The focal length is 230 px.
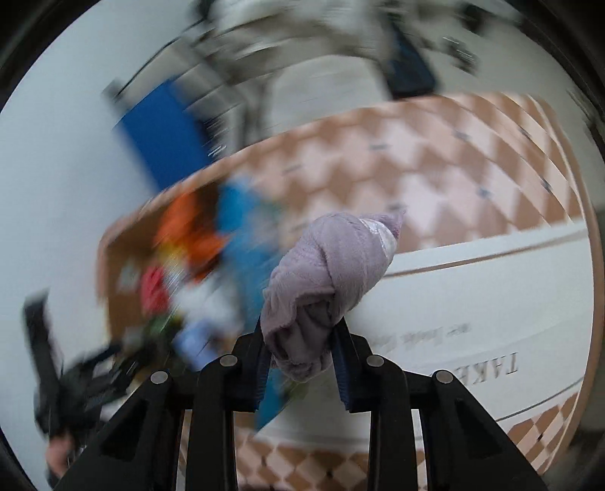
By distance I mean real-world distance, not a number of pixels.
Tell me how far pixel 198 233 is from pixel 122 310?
29.1 cm

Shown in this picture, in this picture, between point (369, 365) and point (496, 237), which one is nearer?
point (369, 365)

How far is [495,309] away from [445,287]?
0.252 feet

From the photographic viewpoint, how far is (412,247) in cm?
24.6

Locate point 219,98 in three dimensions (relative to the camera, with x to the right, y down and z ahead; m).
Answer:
(-0.333, -0.642, 0.743)

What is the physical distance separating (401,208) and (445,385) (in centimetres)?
22.9

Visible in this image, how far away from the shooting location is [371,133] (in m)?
0.269

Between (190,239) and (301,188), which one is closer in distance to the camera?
(190,239)

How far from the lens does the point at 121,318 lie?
33.5cm

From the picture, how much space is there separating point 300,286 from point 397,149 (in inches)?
9.86

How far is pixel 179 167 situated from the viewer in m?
0.765

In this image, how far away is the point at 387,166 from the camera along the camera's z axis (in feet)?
0.858

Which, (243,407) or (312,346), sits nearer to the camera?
(243,407)

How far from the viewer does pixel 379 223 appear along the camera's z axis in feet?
0.380

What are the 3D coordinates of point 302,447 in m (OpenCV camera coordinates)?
(0.002, 0.296, 0.271)

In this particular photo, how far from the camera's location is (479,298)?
0.210 m

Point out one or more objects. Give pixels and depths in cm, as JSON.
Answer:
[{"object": "lilac towel", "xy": [333, 264], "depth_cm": 9.9}, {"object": "white printed box", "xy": [492, 287], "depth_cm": 20.4}]

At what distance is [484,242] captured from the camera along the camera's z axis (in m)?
0.212
